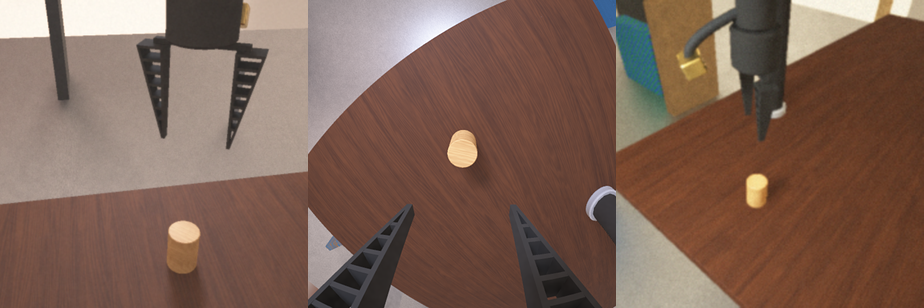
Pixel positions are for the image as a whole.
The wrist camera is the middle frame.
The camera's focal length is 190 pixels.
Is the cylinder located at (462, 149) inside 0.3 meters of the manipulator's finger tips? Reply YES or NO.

YES

